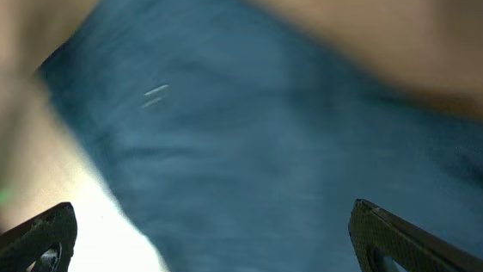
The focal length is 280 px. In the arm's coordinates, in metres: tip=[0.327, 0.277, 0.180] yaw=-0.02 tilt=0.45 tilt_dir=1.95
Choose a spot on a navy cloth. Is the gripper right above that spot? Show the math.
Navy cloth: at (239, 154)
Where the gripper would land: (246, 154)
Error right in the picture ≈ -0.007 m
Error up in the picture ≈ 0.000 m
Picture right, in the arm's axes = (cos(yaw), sin(yaw)) = (cos(-0.02), sin(-0.02)) = (1.000, -0.020)
Picture up, in the arm's axes = (-sin(yaw), cos(yaw)) = (0.020, 1.000)
Move = error right × picture right + error up × picture up = -0.007 × (1.000, -0.020) + 0.000 × (0.020, 1.000) = (-0.007, 0.000) m
Target = tip + move = (0.327, 0.277) + (-0.007, 0.000) = (0.320, 0.277) m
Distance to move = √((-0.007)² + 0.000²) = 0.007 m
Lined up (within 0.02 m)? 0.007 < 0.02, so yes
